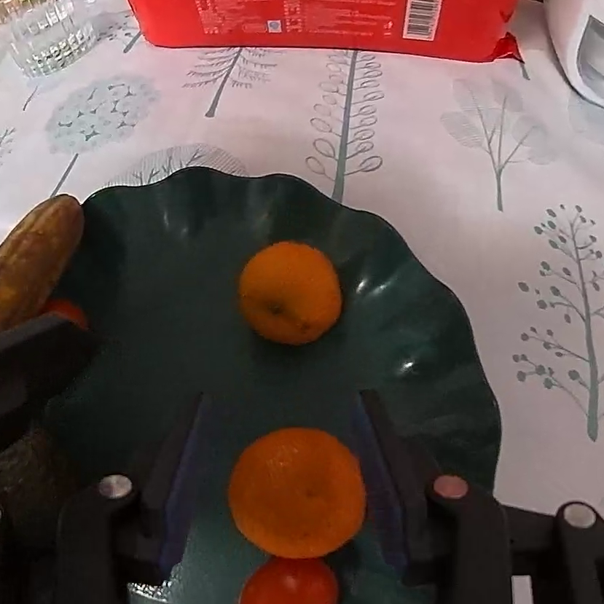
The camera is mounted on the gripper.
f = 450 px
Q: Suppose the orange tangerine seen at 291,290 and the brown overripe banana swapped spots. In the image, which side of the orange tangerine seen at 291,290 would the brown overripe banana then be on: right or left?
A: Right
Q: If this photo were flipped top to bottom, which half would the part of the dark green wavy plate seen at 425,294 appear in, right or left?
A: Right
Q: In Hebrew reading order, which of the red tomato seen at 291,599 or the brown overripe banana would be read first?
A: The red tomato
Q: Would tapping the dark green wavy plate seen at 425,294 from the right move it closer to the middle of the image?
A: Yes
